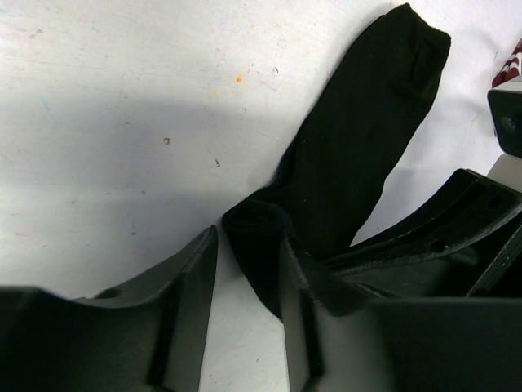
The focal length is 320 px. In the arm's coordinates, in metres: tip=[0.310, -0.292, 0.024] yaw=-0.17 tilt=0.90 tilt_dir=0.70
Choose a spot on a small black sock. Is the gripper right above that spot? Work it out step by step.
Small black sock: pixel (360, 126)
Where the gripper would land: (247, 236)
Offset right in the picture ≈ 0.090 m
Offset up in the picture ≈ 0.049 m
Picture right, in the arm's axes = (cos(yaw), sin(yaw)) = (cos(-0.17), sin(-0.17)) = (0.986, -0.169)
Picture up, in the arm's axes = (-sin(yaw), cos(yaw)) = (0.169, 0.986)
Move = offset right · picture right + offset up · picture up = 0.090 · (0.986, -0.169) + 0.049 · (0.169, 0.986) = (0.097, 0.033) m
Target = tip + move = (0.310, -0.292) + (0.097, 0.033) = (0.407, -0.259) m
Distance to move = √(0.097² + 0.033²) = 0.102 m
Lined up (within 0.02 m)? 0.102 ≥ 0.02, so no
